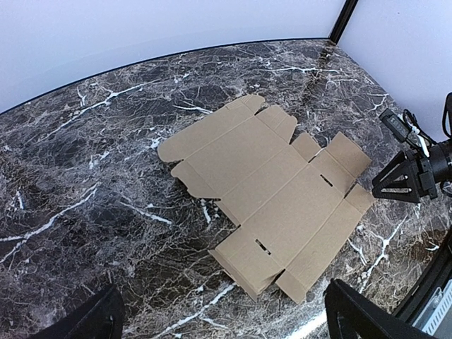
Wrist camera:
What's the camera's distance to the cardboard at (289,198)? 38.2 centimeters.
In image terms, is the cardboard left of the end effector? Write 1 for yes and 0 for no. 0
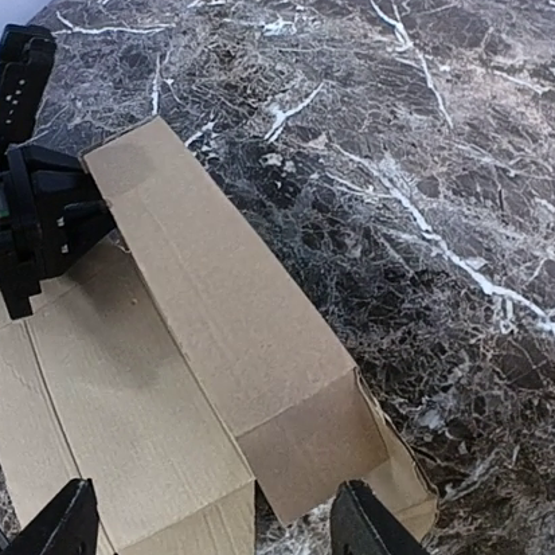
What's the camera's distance to the cardboard at (171,374)? 24.7 centimeters.
In image terms, is the cardboard at (171,374) left of the end effector? Write 1 for yes and 0 for no. 1
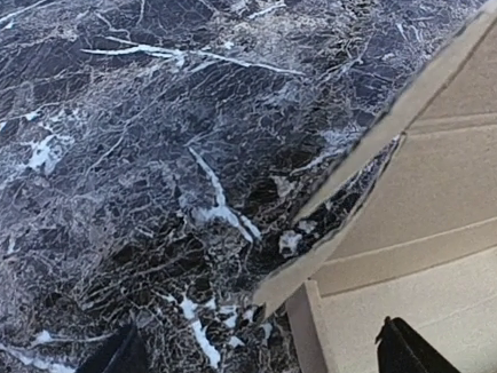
What's the camera's distance to the box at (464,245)? 19.6 centimeters.
In image terms, is the box left of the end effector? Write 1 for yes and 0 for no. 0
